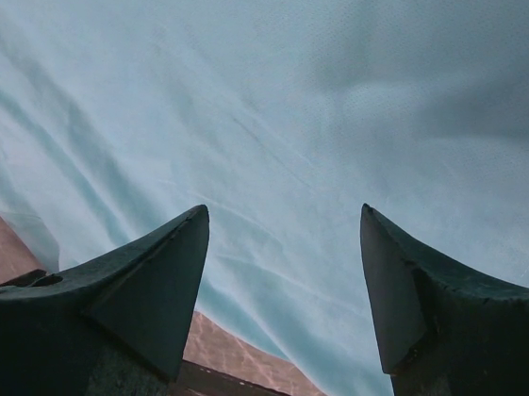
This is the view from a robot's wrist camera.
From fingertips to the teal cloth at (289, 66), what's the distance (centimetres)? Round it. Approx. 7 cm
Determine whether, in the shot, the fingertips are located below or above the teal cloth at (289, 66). Below
